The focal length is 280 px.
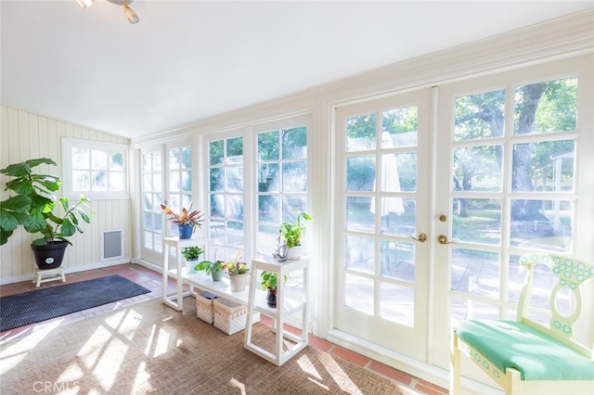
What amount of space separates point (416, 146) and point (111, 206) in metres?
4.50

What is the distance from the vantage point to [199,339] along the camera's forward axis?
2.26m

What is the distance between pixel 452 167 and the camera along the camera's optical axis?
5.76ft

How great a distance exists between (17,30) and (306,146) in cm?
219

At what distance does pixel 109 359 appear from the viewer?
1.99 m

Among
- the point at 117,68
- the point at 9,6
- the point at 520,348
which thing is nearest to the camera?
the point at 520,348

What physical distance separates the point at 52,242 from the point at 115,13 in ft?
10.7

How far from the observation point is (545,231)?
1505 mm

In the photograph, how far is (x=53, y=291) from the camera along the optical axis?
331cm

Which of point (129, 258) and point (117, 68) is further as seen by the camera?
point (129, 258)

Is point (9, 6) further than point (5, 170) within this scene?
No

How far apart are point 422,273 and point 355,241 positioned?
20.6 inches

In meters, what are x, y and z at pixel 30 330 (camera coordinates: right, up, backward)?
(-2.27, -1.13, -2.40)

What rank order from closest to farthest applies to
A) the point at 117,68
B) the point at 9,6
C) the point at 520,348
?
1. the point at 520,348
2. the point at 9,6
3. the point at 117,68

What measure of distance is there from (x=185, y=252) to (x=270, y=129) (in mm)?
1558

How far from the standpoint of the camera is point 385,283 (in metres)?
2.04

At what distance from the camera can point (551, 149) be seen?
148 cm

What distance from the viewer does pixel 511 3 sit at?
4.26 feet

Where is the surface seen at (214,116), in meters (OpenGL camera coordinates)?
(-0.91, 0.90, -3.13)

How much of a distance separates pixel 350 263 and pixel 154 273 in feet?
10.2

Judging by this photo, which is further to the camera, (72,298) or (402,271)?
(72,298)

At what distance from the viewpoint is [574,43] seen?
1354 mm

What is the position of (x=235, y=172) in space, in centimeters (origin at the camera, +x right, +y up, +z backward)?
(-66, 27, -302)
